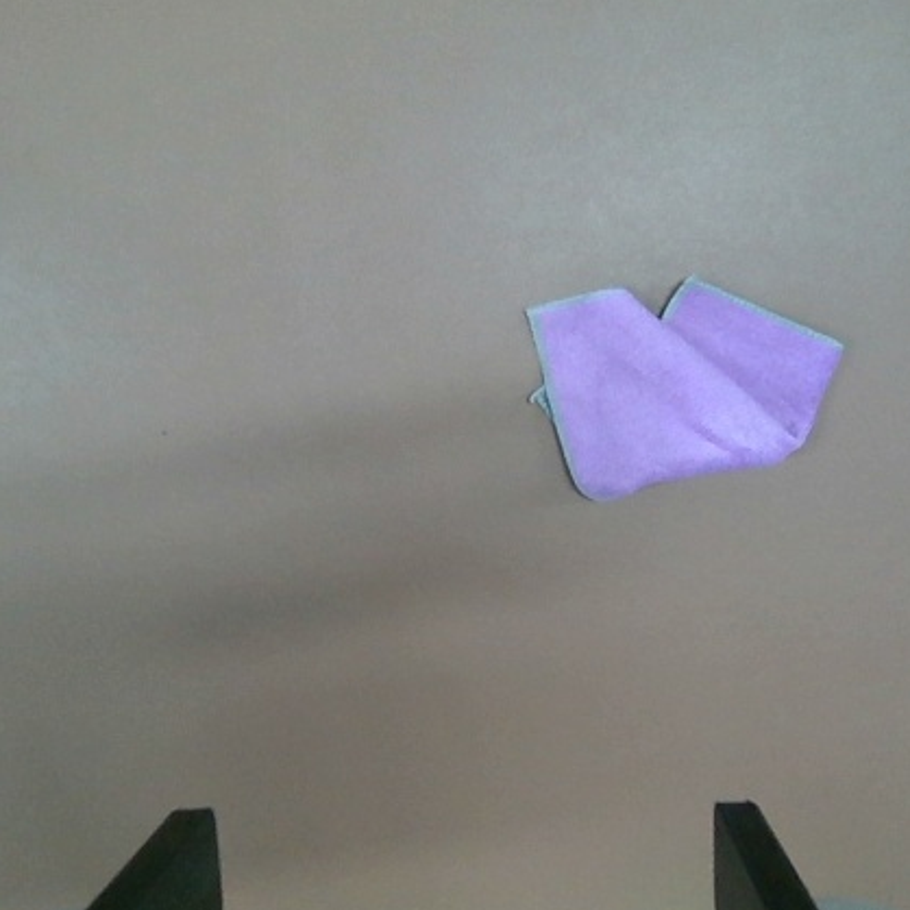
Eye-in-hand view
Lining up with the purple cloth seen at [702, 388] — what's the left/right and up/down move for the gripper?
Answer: 12.8cm right and 9.4cm up in the end effector's frame.
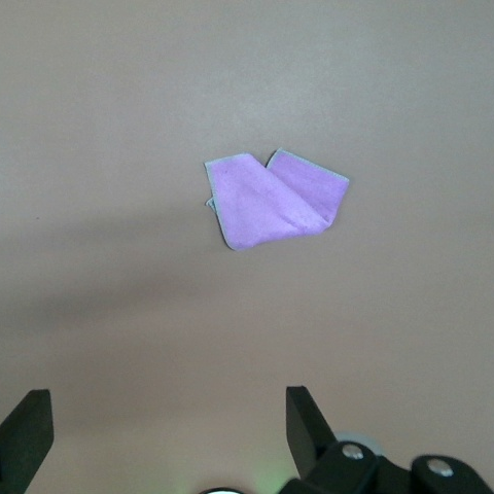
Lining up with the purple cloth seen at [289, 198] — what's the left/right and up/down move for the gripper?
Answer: 14.5cm right and 8.4cm up in the end effector's frame.
